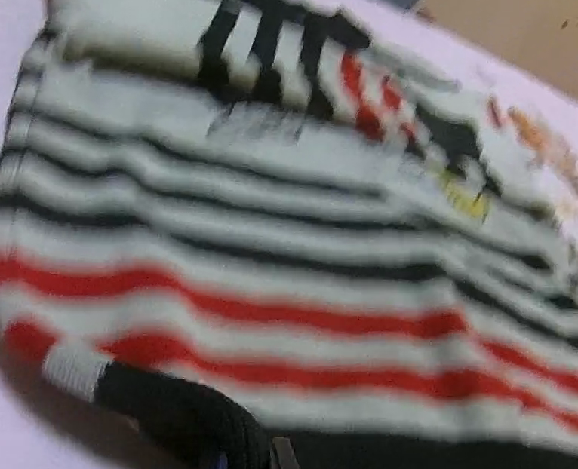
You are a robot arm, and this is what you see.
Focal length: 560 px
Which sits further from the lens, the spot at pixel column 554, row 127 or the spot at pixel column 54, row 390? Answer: The spot at pixel column 554, row 127.
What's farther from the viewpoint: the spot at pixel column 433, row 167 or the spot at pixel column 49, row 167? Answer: The spot at pixel column 433, row 167.
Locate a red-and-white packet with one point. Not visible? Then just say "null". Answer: null
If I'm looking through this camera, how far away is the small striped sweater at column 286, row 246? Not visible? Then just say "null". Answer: Around 10.6 in.
